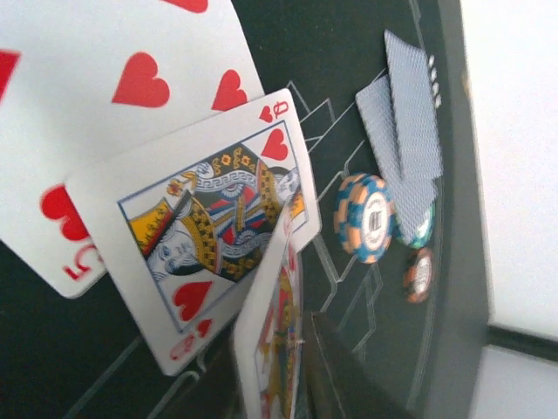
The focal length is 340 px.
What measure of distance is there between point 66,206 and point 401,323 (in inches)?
8.90

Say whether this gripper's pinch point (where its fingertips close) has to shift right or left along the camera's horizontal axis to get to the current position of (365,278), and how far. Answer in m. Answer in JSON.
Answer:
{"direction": "right", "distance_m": 0.047}

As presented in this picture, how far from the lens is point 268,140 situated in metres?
0.12

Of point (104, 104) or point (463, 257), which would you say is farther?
point (463, 257)

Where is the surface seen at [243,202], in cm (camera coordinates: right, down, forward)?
(-1.0, -0.3, 11.3)

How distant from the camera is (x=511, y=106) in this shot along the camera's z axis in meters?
0.35

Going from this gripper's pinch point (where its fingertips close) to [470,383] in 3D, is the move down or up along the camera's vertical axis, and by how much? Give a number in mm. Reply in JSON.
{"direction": "down", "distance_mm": 196}

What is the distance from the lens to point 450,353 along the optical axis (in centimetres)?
35.4

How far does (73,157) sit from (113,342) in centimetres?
4.6

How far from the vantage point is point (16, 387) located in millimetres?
69

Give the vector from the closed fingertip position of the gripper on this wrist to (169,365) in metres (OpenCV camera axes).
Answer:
(-0.033, 0.011, 0.001)

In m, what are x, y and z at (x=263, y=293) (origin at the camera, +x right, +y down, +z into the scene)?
(-0.003, 0.018, 0.076)

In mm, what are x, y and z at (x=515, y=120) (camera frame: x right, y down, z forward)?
(257, -96, 361)

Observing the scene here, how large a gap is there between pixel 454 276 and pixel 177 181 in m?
0.34

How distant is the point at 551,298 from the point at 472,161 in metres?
0.28

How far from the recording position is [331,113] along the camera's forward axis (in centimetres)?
15.3

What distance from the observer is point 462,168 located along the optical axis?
0.34 metres

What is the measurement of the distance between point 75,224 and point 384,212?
5.41 inches

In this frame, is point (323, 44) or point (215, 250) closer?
point (215, 250)

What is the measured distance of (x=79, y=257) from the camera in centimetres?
7.6

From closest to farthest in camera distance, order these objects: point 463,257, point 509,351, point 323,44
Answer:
1. point 323,44
2. point 463,257
3. point 509,351

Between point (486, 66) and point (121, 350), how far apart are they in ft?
1.32

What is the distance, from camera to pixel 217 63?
0.10 metres

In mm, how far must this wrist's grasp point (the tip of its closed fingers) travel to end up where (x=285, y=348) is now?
7

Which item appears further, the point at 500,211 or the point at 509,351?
the point at 509,351

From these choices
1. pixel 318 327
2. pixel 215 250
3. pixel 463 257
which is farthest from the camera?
pixel 463 257

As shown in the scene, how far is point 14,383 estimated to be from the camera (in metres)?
0.07
